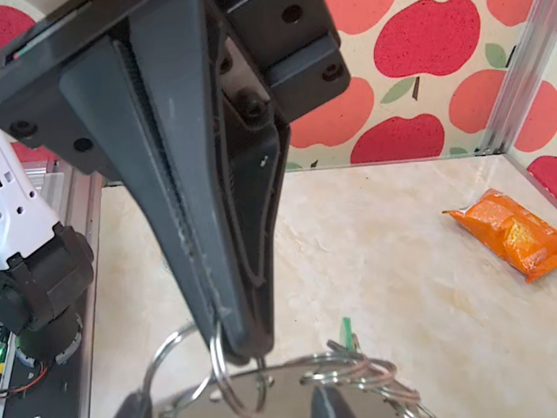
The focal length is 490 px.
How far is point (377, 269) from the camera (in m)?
0.647
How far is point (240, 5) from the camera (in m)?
0.144
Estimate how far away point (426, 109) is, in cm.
87.1
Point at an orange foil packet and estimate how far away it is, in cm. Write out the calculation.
Position in the image: (524, 241)
Opposite edges: (495, 253), (530, 212)
Apparent size = sqrt((530 - 495)**2 + (253 - 212)**2) = 54 px
Physical size ~ 7.5 cm
Depth = focal length * physical size / apparent size = 490 * 7.5 / 54 = 68.1 cm
